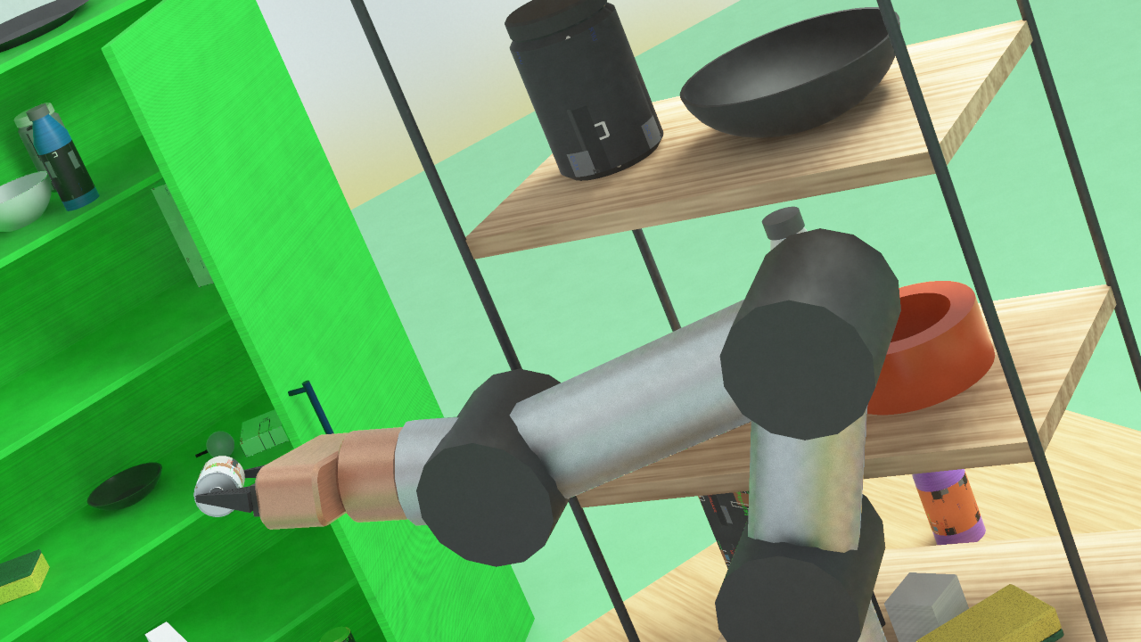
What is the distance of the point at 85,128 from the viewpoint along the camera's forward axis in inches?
127.36

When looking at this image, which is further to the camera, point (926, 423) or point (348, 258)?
point (348, 258)

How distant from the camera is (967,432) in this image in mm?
1444

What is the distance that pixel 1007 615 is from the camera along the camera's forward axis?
1575 millimetres

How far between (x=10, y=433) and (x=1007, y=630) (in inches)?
70.57

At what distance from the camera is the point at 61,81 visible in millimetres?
3208

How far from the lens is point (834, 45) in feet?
5.022

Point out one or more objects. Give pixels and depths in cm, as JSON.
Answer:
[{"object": "battery", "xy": [218, 481], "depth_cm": 150.7}, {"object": "jar", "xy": [584, 86], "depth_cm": 150.5}]

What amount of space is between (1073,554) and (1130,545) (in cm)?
24.5

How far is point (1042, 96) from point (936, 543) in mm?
3147

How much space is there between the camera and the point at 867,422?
1.515 m

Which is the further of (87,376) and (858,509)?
(87,376)

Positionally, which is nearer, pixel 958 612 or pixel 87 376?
pixel 958 612

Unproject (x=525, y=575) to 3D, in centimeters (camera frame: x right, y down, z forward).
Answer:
(-7.7, 43.5, 359.3)

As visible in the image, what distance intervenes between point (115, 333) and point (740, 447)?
185.6 cm

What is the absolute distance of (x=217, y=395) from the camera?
11.153 ft

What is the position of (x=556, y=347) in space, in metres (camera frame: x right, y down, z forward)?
(-0.030, 0.056, 4.506)

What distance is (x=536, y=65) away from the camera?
1.507 metres
